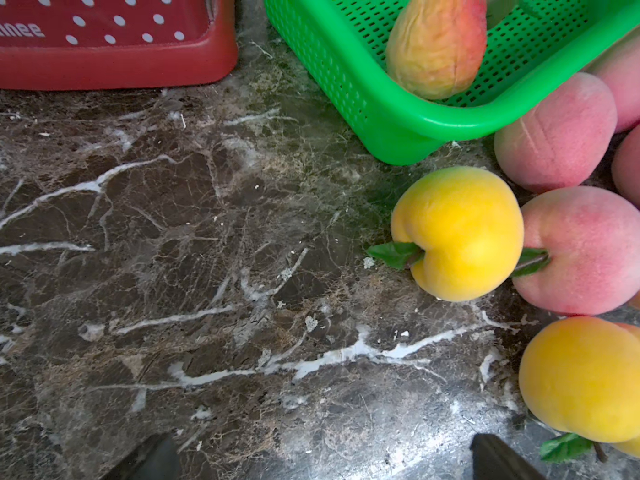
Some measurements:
1. With respect to the picture, does the pink fuzzy peach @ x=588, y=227 head down or up to reach the glossy green perforated basket @ x=335, y=33?
Up.
2. Which way, left or right, should the pink fuzzy peach be dragged across the image to reach the glossy green perforated basket @ x=335, y=33?
Left.
3. After the gripper moves 0.2m in its pointing direction, are the fingertips beyond the point level with the pink fuzzy peach?
Yes.
